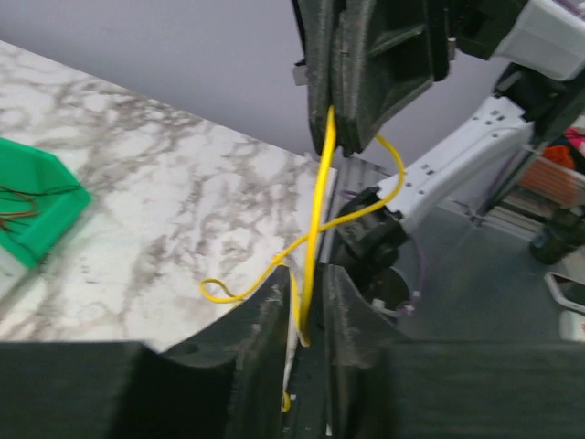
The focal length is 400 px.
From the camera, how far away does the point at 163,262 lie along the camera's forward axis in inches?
20.49

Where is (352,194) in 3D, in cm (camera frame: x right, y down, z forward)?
(11.1, -4.6, 72.3)

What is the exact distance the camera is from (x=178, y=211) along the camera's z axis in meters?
0.586

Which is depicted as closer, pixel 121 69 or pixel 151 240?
pixel 151 240

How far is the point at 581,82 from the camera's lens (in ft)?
1.293

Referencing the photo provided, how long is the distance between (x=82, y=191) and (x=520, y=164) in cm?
71.4

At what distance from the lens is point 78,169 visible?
1.934ft

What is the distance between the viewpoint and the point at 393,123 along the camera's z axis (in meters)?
0.740

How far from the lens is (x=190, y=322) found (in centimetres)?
47.2

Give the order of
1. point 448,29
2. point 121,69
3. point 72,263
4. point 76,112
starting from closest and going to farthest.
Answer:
point 448,29 → point 72,263 → point 76,112 → point 121,69

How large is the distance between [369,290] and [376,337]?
1.658 ft

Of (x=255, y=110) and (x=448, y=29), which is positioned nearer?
(x=448, y=29)

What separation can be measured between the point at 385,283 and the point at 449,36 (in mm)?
464

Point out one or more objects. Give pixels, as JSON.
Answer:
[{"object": "thin bright yellow cable", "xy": [324, 183]}]

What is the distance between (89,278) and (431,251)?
52.0cm

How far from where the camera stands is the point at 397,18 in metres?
0.159

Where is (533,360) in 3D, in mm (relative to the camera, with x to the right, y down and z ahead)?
(20, 12, 31)

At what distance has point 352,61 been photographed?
123mm
